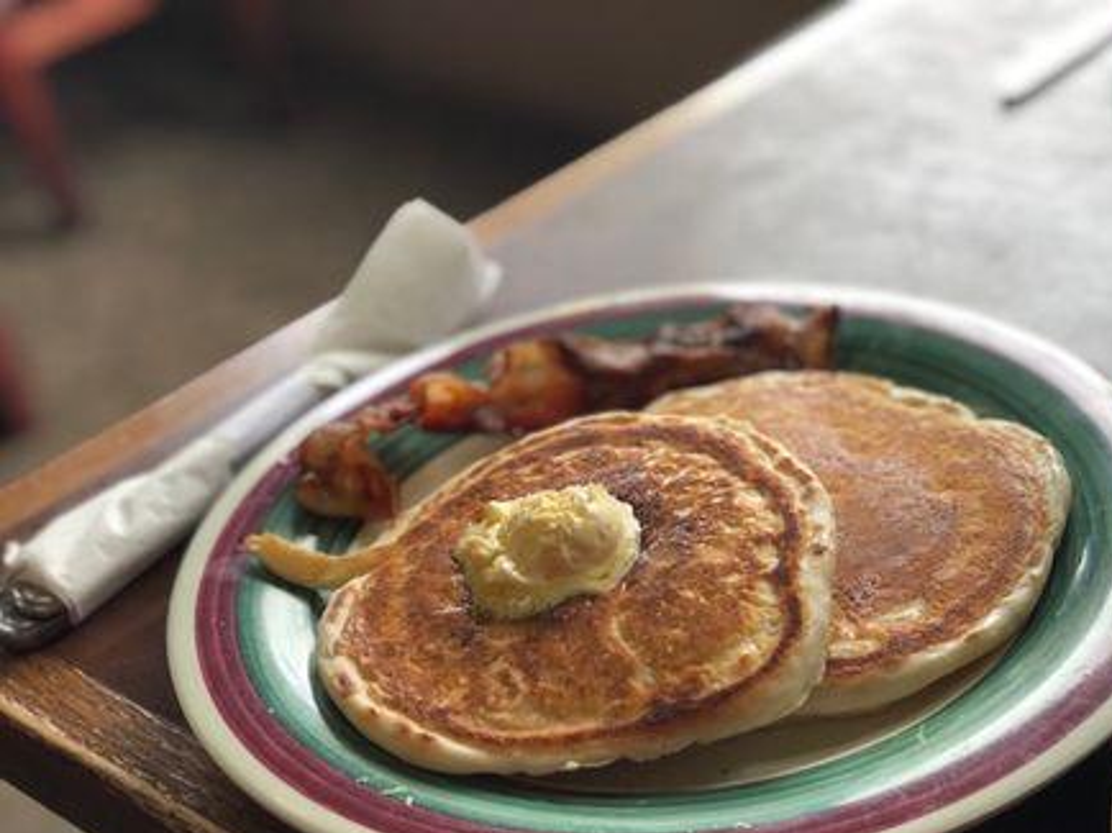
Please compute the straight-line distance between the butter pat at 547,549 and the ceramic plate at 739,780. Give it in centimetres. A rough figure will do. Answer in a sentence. The actual distance between the butter pat at 547,549 and the ceramic plate at 739,780 is close to 8 centimeters.
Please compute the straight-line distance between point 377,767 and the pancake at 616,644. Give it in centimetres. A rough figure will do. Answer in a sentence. The actual distance between point 377,767 and the pancake at 616,644 is close to 7 centimeters.
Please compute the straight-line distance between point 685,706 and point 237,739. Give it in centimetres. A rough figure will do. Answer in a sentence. The actual distance between point 685,706 and point 237,739 is close to 12 centimeters.
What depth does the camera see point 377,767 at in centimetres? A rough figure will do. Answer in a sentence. The z-distance from the camera to point 377,767 is 69 centimeters.
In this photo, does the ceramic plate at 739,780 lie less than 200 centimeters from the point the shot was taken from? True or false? True
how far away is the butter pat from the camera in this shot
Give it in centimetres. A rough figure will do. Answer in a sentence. Relative to the camera, the butter pat sits at a depth of 71 centimeters.
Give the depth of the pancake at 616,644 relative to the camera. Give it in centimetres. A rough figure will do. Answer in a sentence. The camera is separated from the pancake at 616,644 by 70 centimeters.
